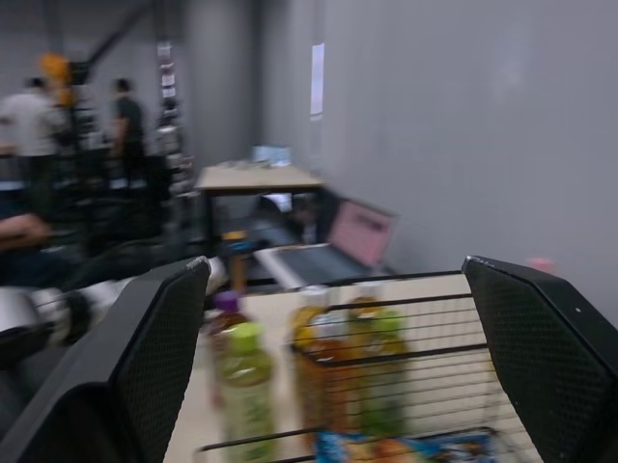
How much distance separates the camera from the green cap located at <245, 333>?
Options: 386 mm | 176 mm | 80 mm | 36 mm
386 mm
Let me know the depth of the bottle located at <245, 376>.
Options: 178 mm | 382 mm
382 mm
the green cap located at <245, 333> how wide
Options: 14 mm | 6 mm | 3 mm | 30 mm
30 mm
